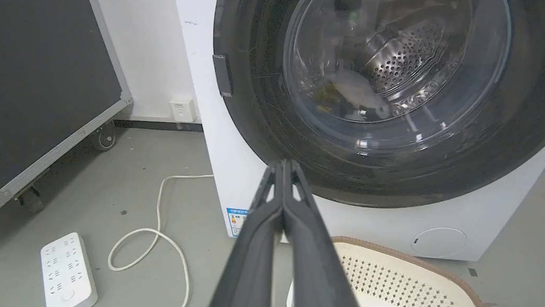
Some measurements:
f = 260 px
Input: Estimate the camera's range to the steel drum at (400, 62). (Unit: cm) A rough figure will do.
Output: 39 centimetres.
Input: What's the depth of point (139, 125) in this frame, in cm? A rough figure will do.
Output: Approximately 129 centimetres.
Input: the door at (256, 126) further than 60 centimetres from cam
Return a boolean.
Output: False
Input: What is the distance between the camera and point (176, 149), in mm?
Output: Close to 1118 millimetres.
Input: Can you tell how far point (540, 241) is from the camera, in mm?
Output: That's 622 millimetres.
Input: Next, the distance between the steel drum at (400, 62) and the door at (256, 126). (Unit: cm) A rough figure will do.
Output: I get 25 centimetres.
